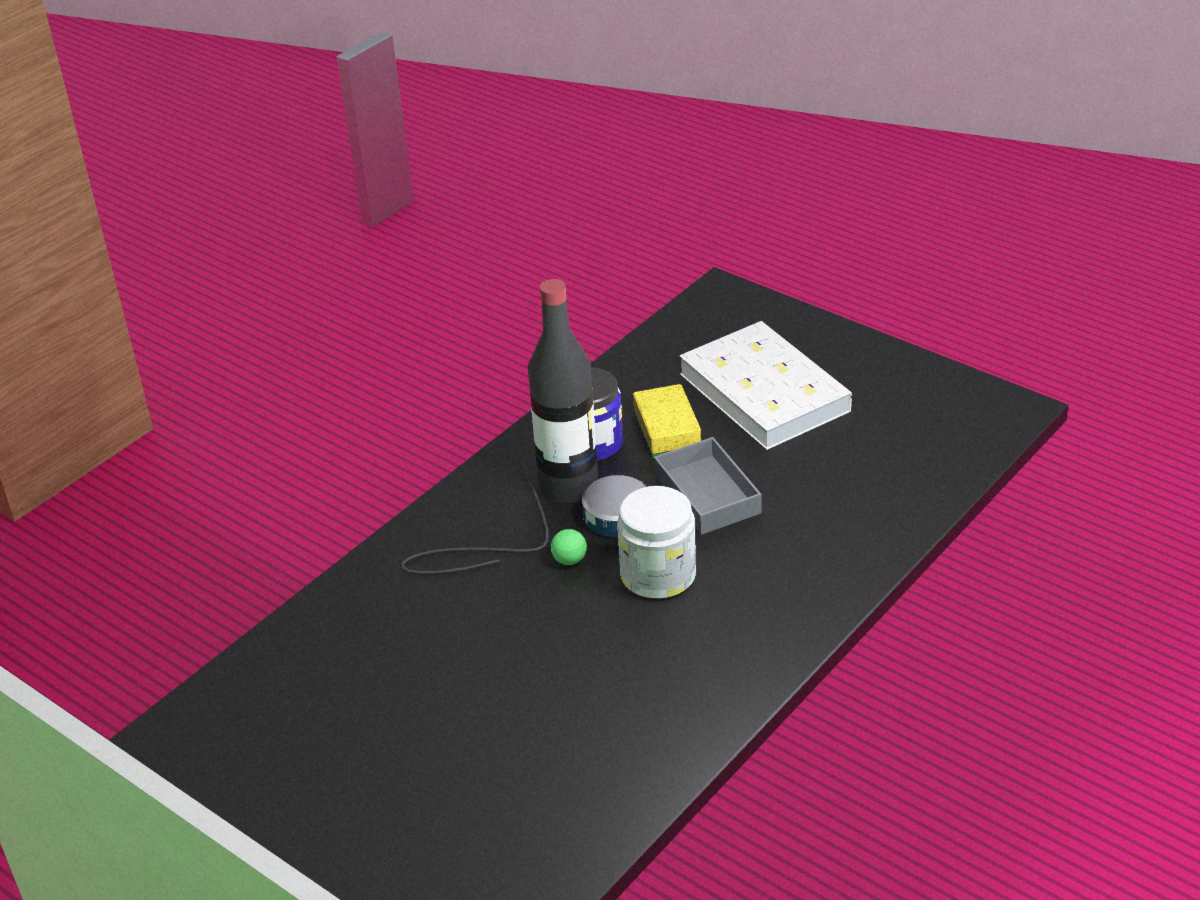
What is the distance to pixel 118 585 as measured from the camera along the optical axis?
3627 millimetres

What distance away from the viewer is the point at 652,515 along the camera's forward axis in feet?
7.044

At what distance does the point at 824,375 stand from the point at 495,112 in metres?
2.732

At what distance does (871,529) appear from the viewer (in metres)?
2.268

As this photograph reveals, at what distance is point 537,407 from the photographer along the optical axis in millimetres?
2256

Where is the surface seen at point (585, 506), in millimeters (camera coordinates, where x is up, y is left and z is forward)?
(-69, 18, 2279)

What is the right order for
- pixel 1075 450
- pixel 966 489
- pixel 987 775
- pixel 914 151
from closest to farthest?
pixel 966 489 < pixel 987 775 < pixel 1075 450 < pixel 914 151

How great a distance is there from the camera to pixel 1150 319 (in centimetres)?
413.1

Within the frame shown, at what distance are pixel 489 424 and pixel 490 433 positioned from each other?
1.22 inches

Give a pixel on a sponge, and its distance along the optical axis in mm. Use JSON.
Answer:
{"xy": [666, 419], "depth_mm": 2400}

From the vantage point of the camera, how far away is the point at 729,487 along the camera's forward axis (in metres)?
2.338

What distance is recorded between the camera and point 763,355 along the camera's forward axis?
2501 millimetres

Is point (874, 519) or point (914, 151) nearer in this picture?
point (874, 519)

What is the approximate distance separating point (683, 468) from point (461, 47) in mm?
3064

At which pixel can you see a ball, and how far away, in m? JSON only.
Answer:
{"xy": [568, 547], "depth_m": 2.218}

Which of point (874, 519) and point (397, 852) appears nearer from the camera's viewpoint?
point (397, 852)

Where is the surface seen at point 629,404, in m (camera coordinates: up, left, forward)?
(0.061, -0.039, 2.484)

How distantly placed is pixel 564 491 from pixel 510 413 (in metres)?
1.673

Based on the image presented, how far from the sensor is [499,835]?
193.3 cm
